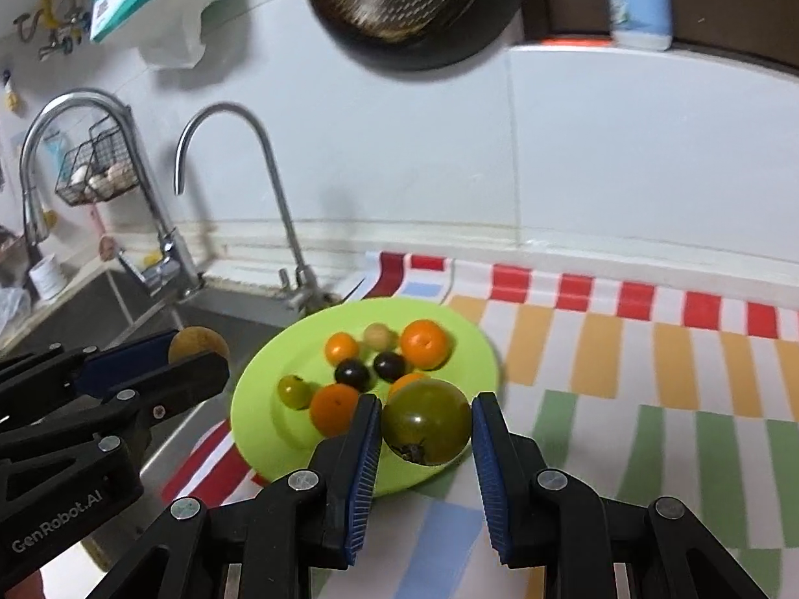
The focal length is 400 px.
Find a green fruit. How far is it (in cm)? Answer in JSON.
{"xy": [425, 423], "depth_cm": 11.1}
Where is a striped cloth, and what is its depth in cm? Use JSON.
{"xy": [634, 400], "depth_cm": 27.4}
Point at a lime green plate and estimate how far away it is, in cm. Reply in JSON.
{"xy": [277, 438], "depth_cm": 27.6}
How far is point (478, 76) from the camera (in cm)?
33.0
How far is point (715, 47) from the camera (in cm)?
26.5
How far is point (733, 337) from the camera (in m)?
0.304
